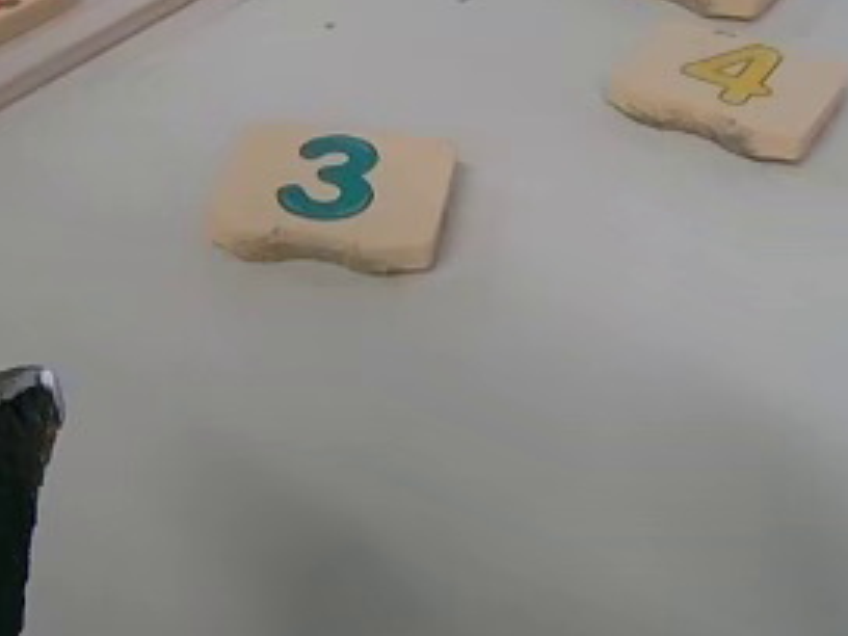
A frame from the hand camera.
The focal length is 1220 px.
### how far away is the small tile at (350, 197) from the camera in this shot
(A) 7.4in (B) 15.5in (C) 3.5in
(A) 7.4in

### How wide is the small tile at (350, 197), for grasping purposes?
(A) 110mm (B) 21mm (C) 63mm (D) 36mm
(D) 36mm

